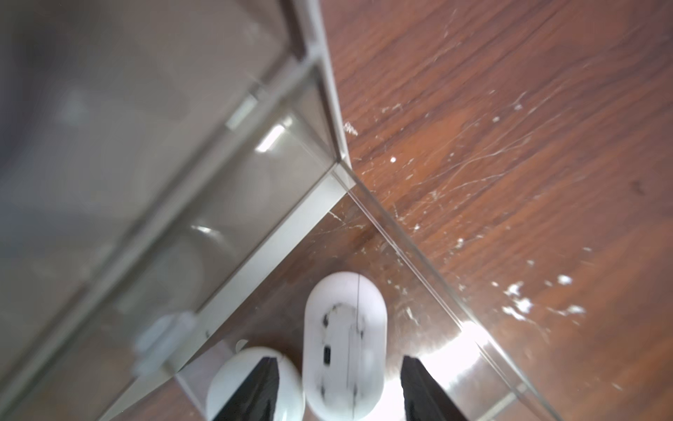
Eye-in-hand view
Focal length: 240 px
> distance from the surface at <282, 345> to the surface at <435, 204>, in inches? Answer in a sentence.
That's roughly 4.5 inches.
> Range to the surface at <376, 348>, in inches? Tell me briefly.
Roughly 4.0 inches from the viewpoint.
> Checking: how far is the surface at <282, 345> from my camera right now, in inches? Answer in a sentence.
It's about 5.3 inches away.
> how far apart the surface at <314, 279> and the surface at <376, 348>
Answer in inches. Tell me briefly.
Just about 1.9 inches.
